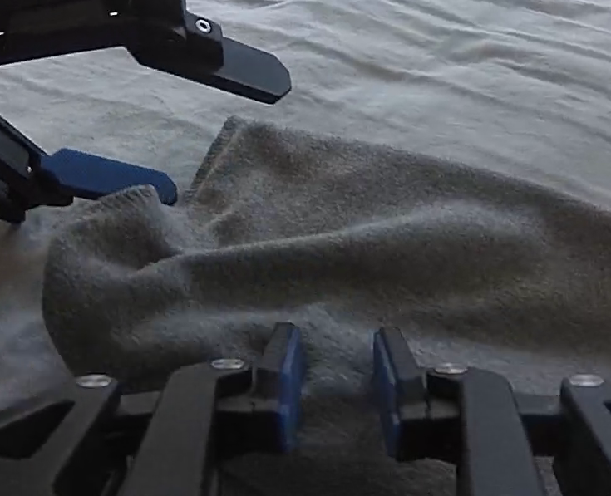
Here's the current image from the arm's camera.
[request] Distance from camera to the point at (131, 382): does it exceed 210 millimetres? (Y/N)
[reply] N
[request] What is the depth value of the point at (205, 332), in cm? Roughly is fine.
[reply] 16 centimetres
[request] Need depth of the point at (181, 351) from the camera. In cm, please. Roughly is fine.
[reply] 15 centimetres
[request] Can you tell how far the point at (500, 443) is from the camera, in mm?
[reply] 73 millimetres
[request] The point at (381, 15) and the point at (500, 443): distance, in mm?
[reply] 391 millimetres
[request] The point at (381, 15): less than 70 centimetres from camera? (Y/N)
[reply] Y
